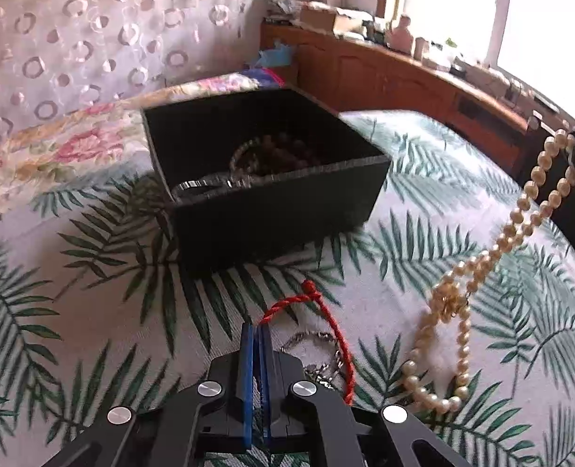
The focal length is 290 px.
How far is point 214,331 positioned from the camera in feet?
0.442

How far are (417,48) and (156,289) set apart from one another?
1.697 metres

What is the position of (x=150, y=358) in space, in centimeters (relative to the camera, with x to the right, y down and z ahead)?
(-6.5, 6.0, 11.9)

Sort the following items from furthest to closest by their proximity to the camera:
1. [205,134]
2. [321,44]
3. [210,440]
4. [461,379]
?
[321,44] → [205,134] → [461,379] → [210,440]

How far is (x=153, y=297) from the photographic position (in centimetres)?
14.2

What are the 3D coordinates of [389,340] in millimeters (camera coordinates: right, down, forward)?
(56, 56, 142)

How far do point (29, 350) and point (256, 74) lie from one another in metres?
1.482

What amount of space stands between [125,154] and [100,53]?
1.238 m

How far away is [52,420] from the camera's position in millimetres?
83

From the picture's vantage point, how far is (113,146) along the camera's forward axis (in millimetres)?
763

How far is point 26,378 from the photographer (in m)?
0.092

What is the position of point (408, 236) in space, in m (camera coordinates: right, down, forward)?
(0.089, 0.001, 0.200)

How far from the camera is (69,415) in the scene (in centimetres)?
8.8

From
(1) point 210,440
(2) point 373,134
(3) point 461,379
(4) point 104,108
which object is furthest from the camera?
(4) point 104,108

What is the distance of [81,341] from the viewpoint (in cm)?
11.7

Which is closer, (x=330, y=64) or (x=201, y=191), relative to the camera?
(x=201, y=191)

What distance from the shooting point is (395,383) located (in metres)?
0.125

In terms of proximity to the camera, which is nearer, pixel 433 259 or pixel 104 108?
pixel 433 259

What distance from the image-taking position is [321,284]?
0.532 ft

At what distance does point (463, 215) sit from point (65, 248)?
324mm

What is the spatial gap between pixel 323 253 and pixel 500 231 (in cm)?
19.5

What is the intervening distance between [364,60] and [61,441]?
1.684m

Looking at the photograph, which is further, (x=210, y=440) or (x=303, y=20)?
(x=303, y=20)
